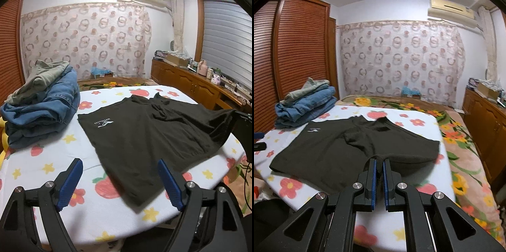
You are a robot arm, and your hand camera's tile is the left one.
[request] Say the depth of the white cloth located at (32, 166). (Unit: cm)
[reply] Roughly 16.5 centimetres.
[request] Between point (185, 166) and point (131, 130), what's closest to the camera?
[reply] Point (185, 166).
[request] How far is the black shorts located at (154, 135) from where the picture was taken (cm)?
[reply] Roughly 25.2 centimetres.
[request] what is distance of point (31, 164) to the camera
(Unit: cm)
[reply] Roughly 16.9 centimetres.
[request] From where the camera stands, is point (160, 143) or point (146, 95) closer?
[reply] Point (160, 143).
[request] distance camera point (115, 86)
(Unit: cm)
[reply] Roughly 120.9 centimetres.
[request] Distance from camera to point (65, 56): does it exceed 300 centimetres? Answer yes or no.
[reply] No.
